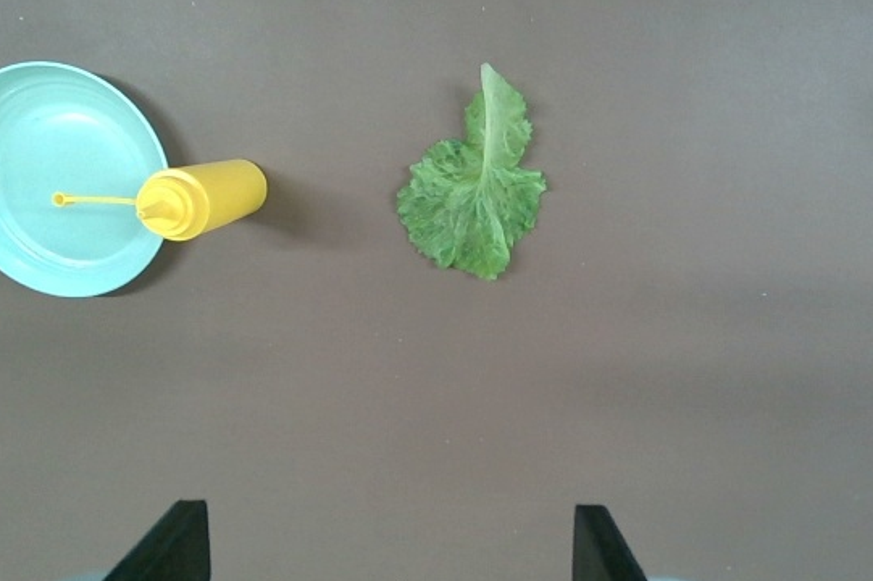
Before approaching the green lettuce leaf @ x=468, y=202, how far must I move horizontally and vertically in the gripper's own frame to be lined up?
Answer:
Go 40 mm right and 94 mm up.
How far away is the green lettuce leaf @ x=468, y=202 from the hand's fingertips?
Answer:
I'd put it at 390 mm.
